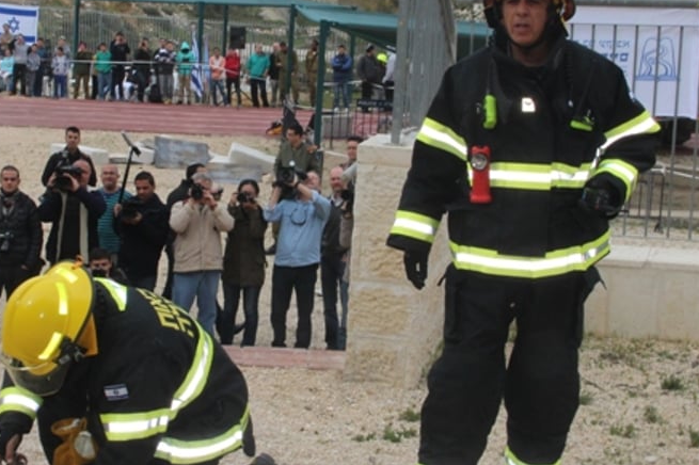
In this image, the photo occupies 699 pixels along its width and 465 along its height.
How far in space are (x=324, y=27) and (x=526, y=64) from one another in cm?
1698

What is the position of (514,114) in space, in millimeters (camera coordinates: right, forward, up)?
(588, 4883, 421)

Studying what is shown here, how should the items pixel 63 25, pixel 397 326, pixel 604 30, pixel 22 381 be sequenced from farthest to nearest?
pixel 63 25
pixel 604 30
pixel 397 326
pixel 22 381

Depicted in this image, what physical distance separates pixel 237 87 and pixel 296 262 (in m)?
20.3

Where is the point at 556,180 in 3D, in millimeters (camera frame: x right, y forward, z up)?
(737, 4904, 185)

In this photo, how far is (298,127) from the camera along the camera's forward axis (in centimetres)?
1632

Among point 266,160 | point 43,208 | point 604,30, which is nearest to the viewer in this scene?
point 604,30

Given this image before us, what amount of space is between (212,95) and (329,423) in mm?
24929

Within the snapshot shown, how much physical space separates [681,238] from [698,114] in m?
0.89

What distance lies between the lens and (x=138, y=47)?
33139 millimetres

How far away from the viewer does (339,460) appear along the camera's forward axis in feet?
19.4

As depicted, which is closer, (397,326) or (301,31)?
(397,326)

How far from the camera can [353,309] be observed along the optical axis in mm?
6971

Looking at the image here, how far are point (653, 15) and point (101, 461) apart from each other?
523 cm

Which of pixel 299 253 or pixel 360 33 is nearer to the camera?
pixel 299 253

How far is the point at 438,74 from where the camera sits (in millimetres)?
7821

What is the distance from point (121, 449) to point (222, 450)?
47cm

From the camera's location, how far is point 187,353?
4.83 m

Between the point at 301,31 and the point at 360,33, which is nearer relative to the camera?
the point at 360,33

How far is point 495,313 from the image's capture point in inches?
195

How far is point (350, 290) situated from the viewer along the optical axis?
272 inches

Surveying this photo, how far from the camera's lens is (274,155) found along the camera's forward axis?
22.4 m

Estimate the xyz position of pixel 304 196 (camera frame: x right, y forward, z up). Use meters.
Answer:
(-0.35, 10.74, 0.28)
